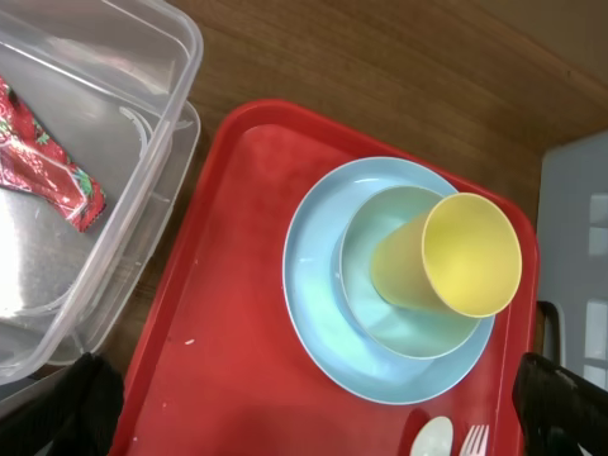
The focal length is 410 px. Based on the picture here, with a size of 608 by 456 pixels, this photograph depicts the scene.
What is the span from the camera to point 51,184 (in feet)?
0.82

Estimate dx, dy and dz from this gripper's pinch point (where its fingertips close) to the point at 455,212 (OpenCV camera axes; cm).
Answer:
(9.2, -4.4, 15.8)

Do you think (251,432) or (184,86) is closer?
(184,86)

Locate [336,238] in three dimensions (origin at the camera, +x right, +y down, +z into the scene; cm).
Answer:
(2.5, 0.8, 31.6)

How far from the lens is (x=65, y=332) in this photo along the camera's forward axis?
167 mm

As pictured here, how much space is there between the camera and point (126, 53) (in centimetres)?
25.5

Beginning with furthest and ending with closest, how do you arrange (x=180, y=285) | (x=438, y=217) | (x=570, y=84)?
(x=570, y=84) → (x=180, y=285) → (x=438, y=217)

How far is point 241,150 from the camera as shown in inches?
12.28

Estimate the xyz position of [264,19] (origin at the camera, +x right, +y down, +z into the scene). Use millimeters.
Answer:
(-33, -175, 346)

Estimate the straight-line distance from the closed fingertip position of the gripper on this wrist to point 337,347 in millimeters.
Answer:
210

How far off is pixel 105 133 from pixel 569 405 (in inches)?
11.52

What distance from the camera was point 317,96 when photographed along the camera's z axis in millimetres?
347

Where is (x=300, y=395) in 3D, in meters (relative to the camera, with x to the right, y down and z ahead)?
(-0.002, 0.117, 0.286)

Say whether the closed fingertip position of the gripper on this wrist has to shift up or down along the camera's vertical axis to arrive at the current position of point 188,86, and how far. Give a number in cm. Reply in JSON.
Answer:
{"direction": "up", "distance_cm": 10.2}

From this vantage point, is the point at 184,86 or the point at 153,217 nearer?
the point at 184,86

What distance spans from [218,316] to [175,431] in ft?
0.24

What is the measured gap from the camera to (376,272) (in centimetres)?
29.8

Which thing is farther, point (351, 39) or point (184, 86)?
point (351, 39)

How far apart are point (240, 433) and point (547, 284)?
0.29m

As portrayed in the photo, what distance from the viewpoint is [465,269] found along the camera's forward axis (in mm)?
255

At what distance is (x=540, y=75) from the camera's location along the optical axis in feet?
1.45

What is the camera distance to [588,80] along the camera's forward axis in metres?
0.46

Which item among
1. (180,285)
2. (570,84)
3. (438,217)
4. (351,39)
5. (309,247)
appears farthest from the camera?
(570,84)

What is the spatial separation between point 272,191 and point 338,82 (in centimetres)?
12.1

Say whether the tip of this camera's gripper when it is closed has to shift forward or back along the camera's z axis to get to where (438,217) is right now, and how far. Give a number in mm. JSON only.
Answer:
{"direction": "forward", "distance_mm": 156}

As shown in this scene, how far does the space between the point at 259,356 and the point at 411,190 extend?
0.519 ft

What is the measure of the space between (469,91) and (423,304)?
250mm
